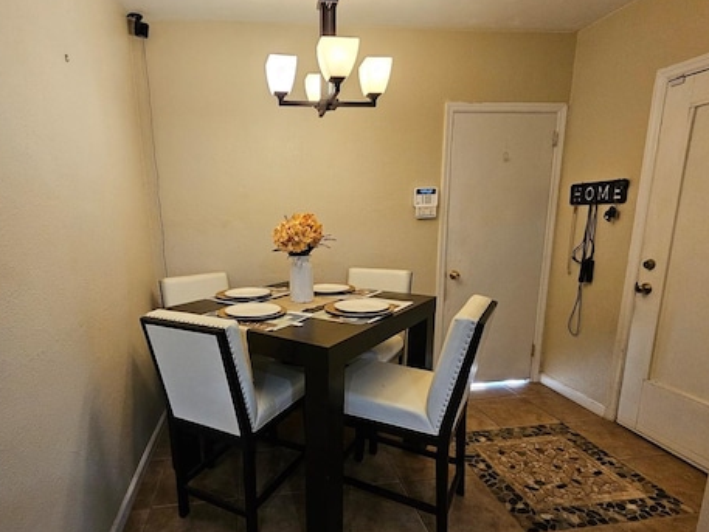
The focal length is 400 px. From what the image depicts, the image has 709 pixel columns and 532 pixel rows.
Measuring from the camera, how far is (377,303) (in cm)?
202

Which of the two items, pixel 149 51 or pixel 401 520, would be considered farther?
pixel 149 51

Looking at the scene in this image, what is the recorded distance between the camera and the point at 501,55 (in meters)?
3.02

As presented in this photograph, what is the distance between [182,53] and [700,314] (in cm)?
331

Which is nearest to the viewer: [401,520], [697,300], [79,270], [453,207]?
[79,270]

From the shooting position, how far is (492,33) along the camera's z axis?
2996 mm

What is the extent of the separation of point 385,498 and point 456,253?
1.86 metres

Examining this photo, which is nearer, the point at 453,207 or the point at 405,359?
the point at 405,359

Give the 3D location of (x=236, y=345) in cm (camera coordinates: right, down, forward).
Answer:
(-43, 29, 135)

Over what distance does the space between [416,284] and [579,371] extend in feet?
4.20

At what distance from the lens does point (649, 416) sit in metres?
2.55

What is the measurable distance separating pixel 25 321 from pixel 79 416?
47 cm

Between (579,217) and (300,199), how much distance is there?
76.2 inches

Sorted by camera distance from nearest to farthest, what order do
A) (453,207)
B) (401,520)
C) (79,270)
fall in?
(79,270), (401,520), (453,207)

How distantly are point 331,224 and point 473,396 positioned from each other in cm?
169

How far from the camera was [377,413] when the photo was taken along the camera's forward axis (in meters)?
1.62

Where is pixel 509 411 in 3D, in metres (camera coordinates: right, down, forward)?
(1.05, 1.03, 2.85)

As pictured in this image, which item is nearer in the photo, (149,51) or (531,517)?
(531,517)

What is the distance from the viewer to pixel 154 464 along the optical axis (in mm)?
2013

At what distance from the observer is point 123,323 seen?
1.84 metres

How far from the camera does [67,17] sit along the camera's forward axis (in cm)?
148

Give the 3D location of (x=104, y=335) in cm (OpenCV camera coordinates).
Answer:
(-108, 30, 156)

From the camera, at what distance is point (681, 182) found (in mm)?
2427
